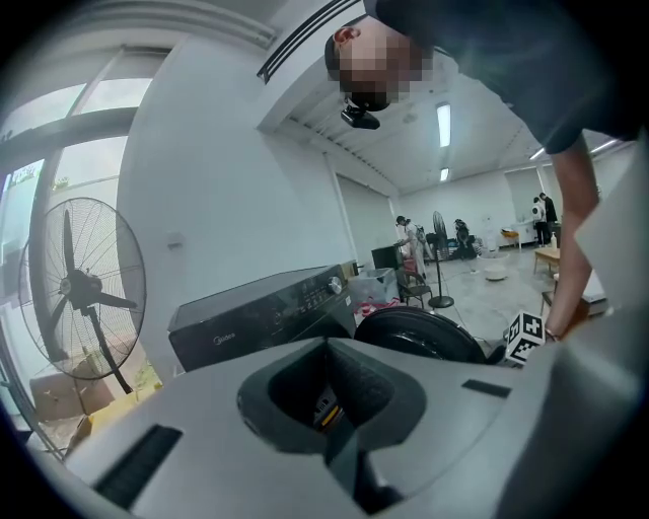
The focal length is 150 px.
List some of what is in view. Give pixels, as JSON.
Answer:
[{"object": "standing fan", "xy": [76, 295]}]

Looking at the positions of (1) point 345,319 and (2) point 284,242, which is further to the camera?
(2) point 284,242

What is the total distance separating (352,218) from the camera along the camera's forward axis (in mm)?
2778

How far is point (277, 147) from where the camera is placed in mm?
1537

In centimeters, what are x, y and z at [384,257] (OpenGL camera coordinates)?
(106.6, 3.1, -254.4)

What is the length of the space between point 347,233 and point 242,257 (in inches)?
63.35

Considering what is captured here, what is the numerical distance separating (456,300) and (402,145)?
10.406 ft

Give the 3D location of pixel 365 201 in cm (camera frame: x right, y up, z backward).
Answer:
(100.5, 140.9, -344.8)

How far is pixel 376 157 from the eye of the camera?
2.98 meters

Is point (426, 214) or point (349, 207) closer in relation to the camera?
point (349, 207)

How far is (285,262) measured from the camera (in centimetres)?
143.7

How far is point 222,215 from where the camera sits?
104.7 cm

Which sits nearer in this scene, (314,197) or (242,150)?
(242,150)

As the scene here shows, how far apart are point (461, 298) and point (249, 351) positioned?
10.143 ft

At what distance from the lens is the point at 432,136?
7.067 feet

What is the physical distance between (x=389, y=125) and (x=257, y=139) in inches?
83.53

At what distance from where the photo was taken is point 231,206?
3.640 feet

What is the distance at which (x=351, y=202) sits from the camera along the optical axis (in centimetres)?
287.1
